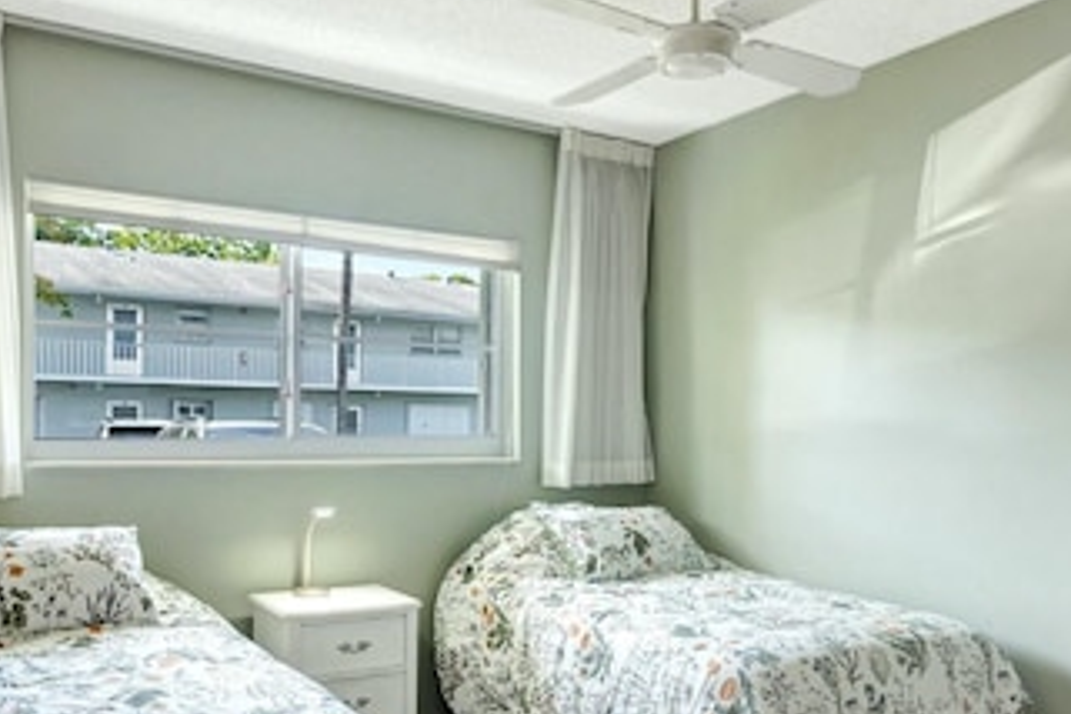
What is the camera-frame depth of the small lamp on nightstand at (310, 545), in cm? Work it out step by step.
Opposite edges: (322, 505), (305, 595)
True span across the line of sight ≈ 33.4 cm
Span in the image = √((322 − 305)² + (595 − 505)²) = 92 px
Focal length ≈ 1020 px
Distance from the camera = focal length × true span ÷ span in the image = 1020 × 33.4 ÷ 92 = 370.3 cm
